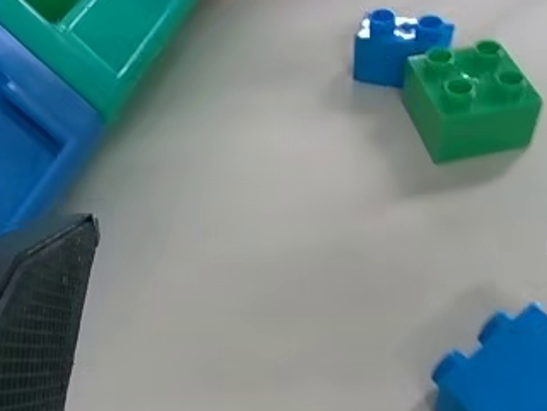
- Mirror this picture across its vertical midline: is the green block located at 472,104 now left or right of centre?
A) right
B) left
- B)
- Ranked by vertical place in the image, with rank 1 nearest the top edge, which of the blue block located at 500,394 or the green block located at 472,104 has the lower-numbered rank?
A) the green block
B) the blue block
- A)
